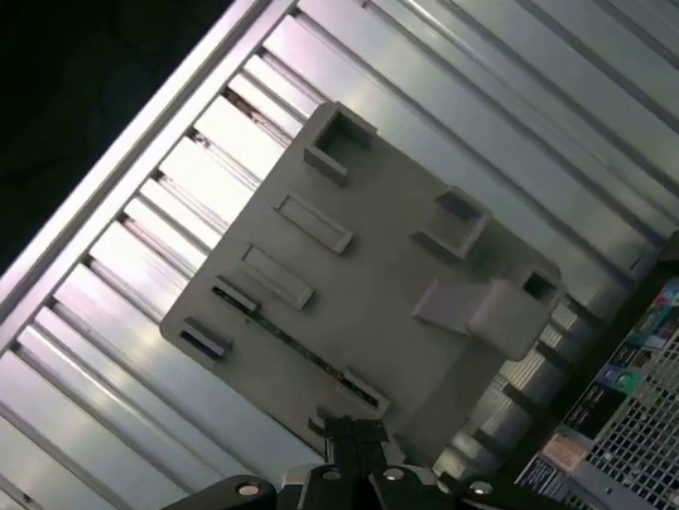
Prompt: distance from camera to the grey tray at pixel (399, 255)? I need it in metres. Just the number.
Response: 0.360

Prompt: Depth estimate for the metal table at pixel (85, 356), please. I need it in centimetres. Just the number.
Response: 35.3

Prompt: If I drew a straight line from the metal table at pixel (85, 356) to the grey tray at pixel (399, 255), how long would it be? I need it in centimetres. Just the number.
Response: 23.7

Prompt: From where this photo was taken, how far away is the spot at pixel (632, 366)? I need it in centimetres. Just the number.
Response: 33.3

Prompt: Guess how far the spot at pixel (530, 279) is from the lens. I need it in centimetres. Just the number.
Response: 34.2

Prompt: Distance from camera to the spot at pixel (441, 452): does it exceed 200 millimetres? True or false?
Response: true

